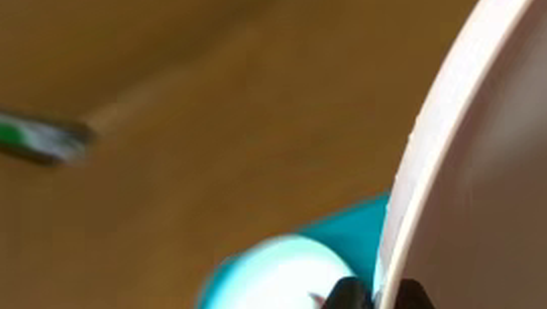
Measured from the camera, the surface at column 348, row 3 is 54.8cm away.
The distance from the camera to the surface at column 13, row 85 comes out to 83.6cm.
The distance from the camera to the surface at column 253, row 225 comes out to 56.2cm.
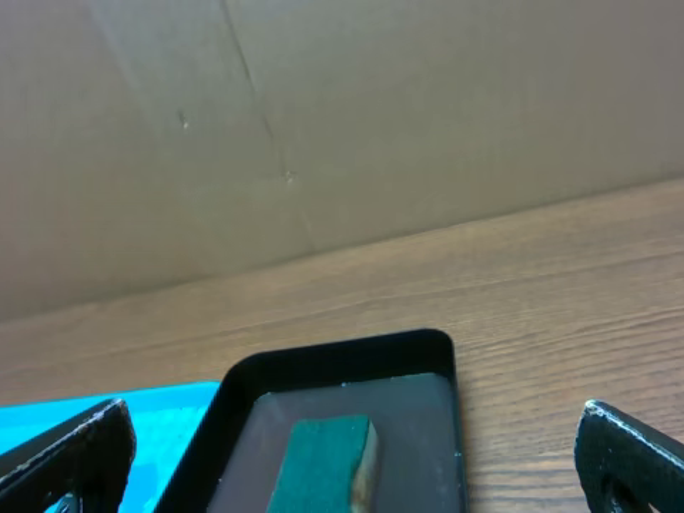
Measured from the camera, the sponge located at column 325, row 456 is 28.8cm away.
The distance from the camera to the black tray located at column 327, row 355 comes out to 38.4cm.
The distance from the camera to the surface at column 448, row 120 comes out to 55.7cm.
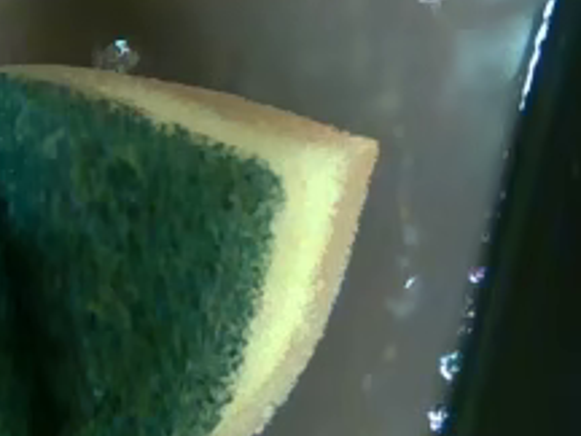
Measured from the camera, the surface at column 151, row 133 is 8.4cm away.
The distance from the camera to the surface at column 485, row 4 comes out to 15.5cm.
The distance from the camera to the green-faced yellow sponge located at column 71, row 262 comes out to 8.2cm.
